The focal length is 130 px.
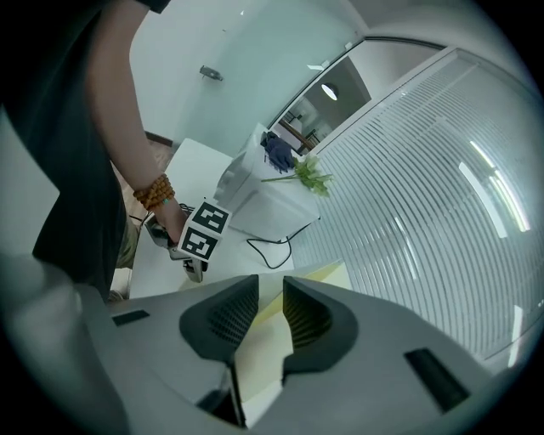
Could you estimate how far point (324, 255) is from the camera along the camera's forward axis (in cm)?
51.4

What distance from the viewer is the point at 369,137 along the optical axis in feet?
1.509

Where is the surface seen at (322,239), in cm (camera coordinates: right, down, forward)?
(22.0, 11.0, 54.0)

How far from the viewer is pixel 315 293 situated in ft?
0.244

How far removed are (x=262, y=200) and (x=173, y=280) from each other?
0.326 metres

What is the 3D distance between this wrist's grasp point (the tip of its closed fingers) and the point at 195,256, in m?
0.158

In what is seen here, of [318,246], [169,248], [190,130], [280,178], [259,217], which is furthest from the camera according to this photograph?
[190,130]

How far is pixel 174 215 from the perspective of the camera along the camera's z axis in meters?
0.192

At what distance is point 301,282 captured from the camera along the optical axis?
3.71 inches

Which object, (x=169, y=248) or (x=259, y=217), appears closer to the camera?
(x=169, y=248)

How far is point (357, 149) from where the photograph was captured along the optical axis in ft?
1.643

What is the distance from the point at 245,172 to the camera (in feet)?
0.956

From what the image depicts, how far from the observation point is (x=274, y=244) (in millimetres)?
591

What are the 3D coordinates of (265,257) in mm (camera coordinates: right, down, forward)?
(-29, 184, 522)

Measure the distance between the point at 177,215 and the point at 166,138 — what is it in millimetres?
1615

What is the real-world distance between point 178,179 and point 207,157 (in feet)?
0.667

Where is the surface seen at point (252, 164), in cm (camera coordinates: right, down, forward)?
(-5.1, -12.2, 30.2)

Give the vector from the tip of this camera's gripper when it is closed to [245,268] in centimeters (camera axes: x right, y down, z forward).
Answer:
(-9.2, 14.4, 33.0)

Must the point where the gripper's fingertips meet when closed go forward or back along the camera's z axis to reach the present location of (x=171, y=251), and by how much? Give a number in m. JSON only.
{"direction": "forward", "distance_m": 0.082}

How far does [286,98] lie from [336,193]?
1.109m

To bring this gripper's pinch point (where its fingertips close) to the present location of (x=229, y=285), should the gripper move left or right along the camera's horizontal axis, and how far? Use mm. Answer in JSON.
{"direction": "left", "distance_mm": 26}

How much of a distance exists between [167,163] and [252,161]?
1.363 meters

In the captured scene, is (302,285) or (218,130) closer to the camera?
(302,285)

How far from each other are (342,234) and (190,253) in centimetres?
51.1

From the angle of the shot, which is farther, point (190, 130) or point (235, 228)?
point (190, 130)

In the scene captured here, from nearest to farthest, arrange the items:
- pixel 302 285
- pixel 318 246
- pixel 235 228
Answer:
pixel 302 285 → pixel 235 228 → pixel 318 246

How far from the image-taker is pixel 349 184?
19.86 inches
